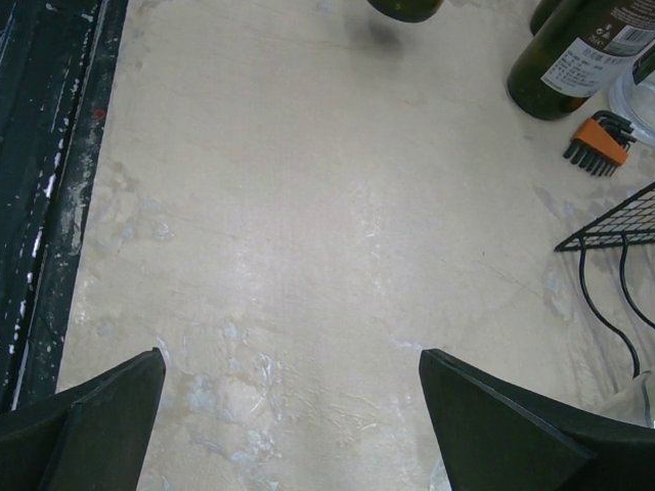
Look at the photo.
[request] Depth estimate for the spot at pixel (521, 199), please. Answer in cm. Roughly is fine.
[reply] ~39 cm.
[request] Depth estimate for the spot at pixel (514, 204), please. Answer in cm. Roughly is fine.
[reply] ~39 cm.
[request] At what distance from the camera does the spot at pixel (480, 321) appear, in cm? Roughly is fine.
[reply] ~34 cm.
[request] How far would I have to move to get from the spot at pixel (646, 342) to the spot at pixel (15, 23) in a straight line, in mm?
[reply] ~570 mm.
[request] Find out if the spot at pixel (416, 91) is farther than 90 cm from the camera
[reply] No.
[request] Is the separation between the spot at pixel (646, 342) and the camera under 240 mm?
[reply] No.
